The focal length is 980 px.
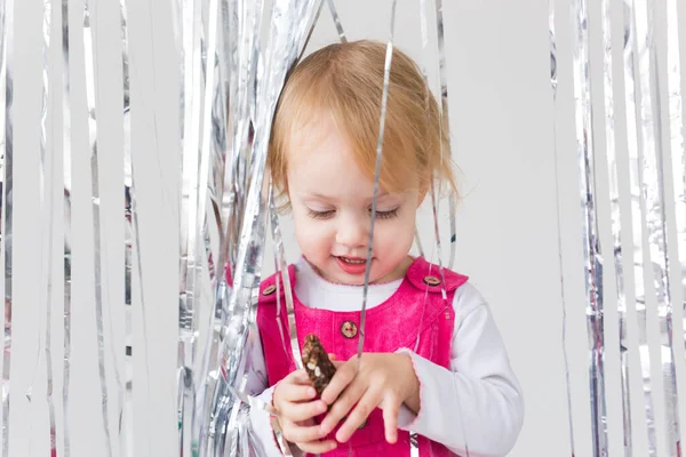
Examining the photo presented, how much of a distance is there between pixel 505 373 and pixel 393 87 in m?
0.27

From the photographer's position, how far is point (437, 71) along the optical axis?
2.83ft

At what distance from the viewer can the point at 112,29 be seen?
1.23 metres

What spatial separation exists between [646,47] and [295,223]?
33 centimetres

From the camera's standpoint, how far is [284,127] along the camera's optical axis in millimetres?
865

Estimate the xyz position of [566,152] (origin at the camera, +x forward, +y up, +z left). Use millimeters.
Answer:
(1289, 100, -293)

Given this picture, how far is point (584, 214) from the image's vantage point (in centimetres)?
78

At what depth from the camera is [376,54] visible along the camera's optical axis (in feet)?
2.92

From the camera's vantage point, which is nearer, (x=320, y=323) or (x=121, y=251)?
(x=320, y=323)

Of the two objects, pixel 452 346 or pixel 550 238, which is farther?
pixel 550 238

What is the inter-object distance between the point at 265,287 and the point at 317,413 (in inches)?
9.1

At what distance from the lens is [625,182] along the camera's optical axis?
1267mm

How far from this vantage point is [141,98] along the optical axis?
1044mm

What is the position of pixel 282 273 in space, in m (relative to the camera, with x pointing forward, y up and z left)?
(0.79, -0.04, 0.05)

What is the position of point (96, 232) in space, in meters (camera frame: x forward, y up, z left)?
(0.81, 0.00, 0.20)

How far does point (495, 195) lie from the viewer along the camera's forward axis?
127 cm

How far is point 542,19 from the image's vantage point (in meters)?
1.29

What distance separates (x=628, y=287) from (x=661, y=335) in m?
0.17

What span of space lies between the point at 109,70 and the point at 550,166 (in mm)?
575

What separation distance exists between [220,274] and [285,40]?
194 millimetres
